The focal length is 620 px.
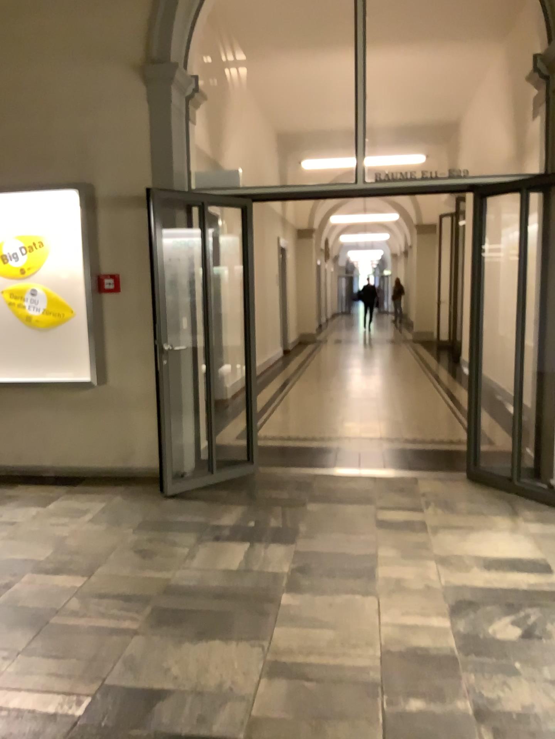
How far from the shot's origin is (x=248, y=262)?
15.2 feet

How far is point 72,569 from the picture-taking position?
327cm

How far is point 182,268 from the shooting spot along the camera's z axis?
4.21 metres

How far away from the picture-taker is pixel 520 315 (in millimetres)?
4098

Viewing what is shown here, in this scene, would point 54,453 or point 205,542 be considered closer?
point 205,542

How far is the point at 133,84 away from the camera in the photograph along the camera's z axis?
447cm

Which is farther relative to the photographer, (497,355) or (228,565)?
(497,355)

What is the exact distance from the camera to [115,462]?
4.85 meters

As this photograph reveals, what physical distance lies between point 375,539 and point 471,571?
1.91ft

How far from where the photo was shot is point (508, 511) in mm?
3924

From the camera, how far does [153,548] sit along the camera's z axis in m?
3.50

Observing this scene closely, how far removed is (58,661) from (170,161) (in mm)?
3324

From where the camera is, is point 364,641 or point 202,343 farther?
point 202,343

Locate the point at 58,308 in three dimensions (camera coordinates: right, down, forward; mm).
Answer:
(-1683, -446, 4723)

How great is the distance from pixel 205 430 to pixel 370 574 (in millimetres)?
1828

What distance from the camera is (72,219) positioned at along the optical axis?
4.61 metres

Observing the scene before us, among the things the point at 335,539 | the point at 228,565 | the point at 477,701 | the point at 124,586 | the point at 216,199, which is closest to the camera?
the point at 477,701

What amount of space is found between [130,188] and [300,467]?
96.7 inches

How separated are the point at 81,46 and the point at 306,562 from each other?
12.7 ft

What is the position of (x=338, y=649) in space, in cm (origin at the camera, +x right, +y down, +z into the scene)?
(24, 114, 249)

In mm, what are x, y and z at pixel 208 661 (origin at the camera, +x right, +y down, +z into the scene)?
(-277, 1156, 2436)

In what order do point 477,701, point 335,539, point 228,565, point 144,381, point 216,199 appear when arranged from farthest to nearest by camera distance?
point 144,381
point 216,199
point 335,539
point 228,565
point 477,701

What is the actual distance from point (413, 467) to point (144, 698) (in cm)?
293
